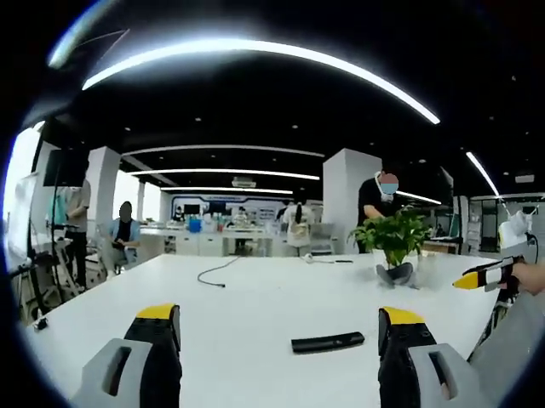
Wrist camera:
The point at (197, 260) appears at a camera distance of 0.97 m.
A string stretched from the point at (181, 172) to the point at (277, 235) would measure 3.47 m.
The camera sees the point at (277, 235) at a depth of 2.99 m.
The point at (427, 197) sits 4.27 m from the camera.
